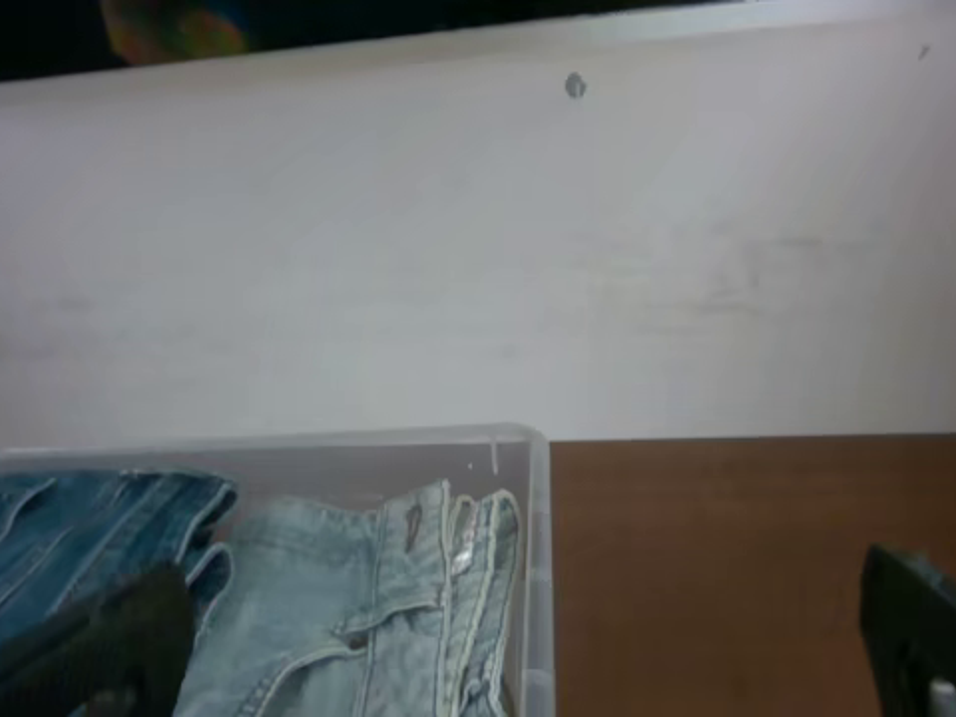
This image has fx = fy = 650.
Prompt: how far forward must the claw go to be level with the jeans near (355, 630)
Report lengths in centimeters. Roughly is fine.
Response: ~14 cm

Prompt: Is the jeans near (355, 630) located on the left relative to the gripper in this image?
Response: yes

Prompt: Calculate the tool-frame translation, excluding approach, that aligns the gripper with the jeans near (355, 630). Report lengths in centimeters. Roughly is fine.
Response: 6 cm to the left and 16 cm down

